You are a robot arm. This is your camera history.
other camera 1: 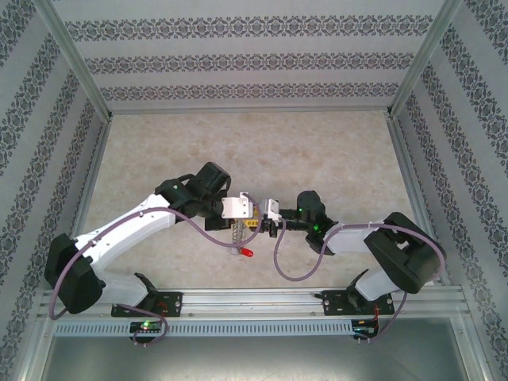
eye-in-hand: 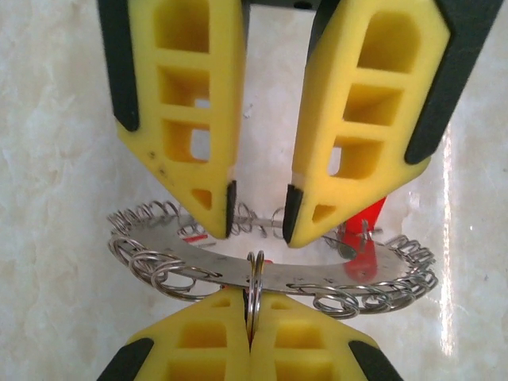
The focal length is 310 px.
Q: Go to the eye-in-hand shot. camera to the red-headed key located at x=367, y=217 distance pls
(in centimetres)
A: 21.5
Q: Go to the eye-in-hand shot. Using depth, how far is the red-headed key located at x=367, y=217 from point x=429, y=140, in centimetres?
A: 15.9
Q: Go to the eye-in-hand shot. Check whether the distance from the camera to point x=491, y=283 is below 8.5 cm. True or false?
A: false
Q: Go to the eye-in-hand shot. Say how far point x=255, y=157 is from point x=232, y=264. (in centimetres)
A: 14.8
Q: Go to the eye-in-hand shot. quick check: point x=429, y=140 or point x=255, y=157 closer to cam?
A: point x=429, y=140
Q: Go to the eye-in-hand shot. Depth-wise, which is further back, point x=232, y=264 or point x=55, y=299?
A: point x=55, y=299
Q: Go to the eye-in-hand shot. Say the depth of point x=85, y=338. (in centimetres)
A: 26.6
